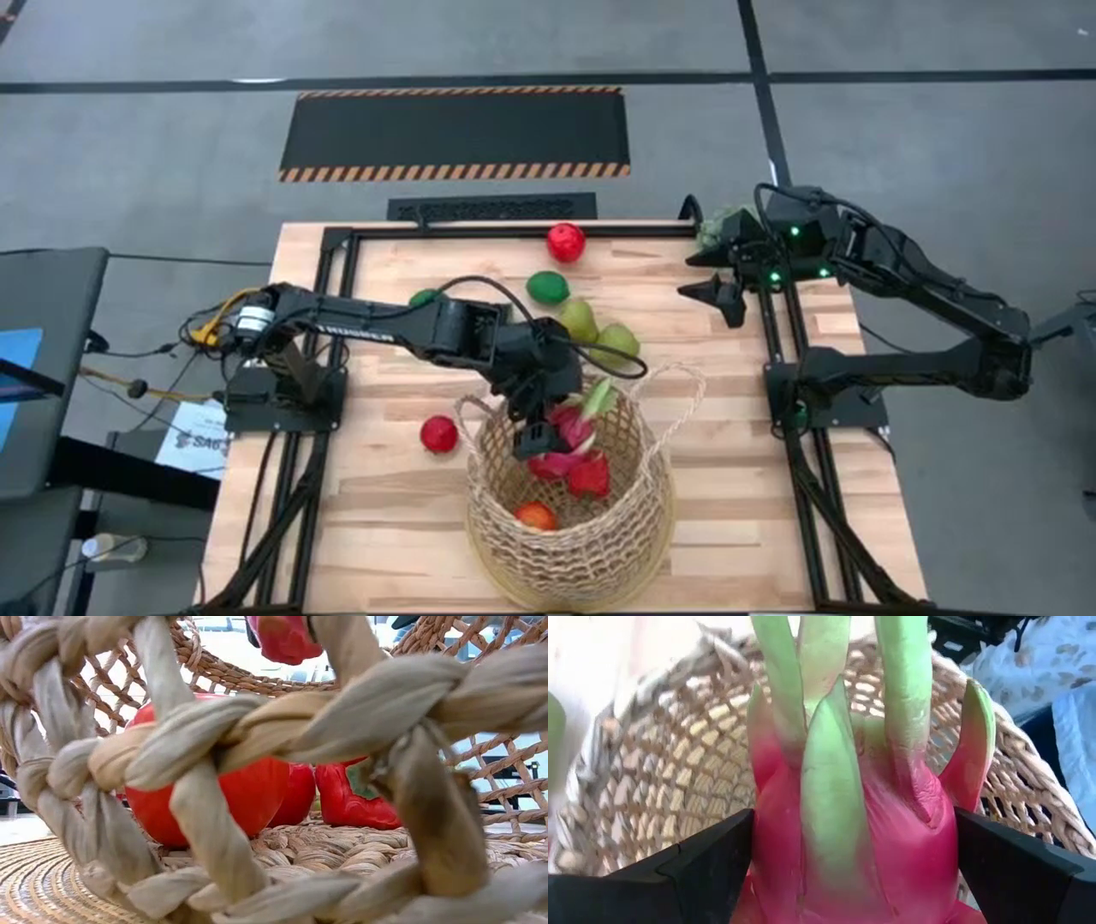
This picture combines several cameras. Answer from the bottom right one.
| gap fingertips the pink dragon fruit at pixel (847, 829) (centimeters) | 3.0 |
